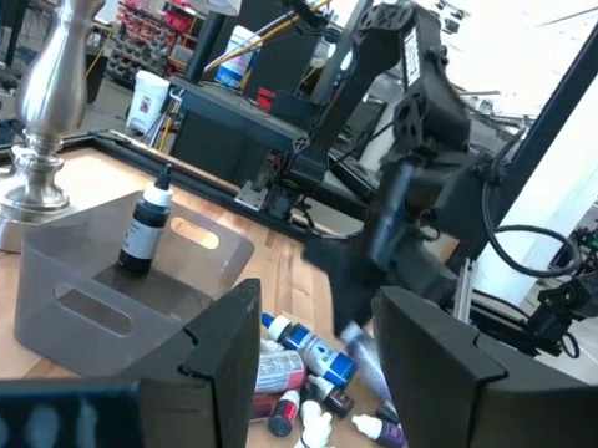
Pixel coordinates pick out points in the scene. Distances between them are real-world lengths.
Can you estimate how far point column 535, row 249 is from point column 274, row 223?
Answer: Around 319.0 cm.
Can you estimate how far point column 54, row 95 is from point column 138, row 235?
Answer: Around 15.3 cm.
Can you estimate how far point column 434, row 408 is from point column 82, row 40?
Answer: Around 40.7 cm.
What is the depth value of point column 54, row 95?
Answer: Around 35.5 cm.
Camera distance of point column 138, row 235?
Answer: Around 41.6 cm.
